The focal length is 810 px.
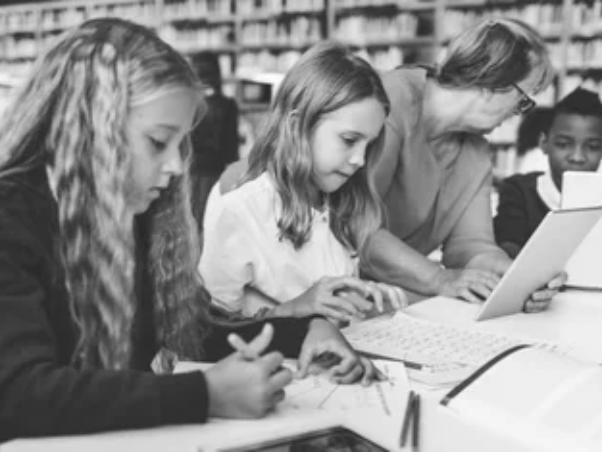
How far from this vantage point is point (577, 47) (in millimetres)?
5925

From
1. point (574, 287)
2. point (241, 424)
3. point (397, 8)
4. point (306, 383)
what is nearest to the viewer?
point (241, 424)

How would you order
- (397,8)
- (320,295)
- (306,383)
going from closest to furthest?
(306,383)
(320,295)
(397,8)

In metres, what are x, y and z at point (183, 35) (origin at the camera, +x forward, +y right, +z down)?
(8.10, -1.17, -1.90)

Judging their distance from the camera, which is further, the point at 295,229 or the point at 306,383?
the point at 295,229

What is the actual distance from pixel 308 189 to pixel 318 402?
637 mm

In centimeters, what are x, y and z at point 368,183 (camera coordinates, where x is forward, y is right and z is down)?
(157, 13, -8)

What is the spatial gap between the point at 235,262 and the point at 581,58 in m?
5.16

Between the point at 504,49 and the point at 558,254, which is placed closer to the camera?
the point at 558,254

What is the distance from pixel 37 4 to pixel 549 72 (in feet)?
28.0

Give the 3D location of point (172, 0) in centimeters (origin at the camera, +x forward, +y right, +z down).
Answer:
(815, -129, -226)

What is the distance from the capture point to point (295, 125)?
1.46 metres

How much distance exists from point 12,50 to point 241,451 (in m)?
9.73

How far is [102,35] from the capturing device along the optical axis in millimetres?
965

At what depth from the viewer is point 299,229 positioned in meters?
1.45

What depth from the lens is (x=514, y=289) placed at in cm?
135

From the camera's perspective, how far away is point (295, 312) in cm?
127

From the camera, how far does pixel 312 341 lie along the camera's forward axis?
3.41 feet

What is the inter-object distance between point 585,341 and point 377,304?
318 millimetres

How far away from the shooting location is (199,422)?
811 mm

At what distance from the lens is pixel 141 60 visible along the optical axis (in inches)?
37.6

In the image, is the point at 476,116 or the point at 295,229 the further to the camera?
the point at 476,116

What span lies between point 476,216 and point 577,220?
60 centimetres
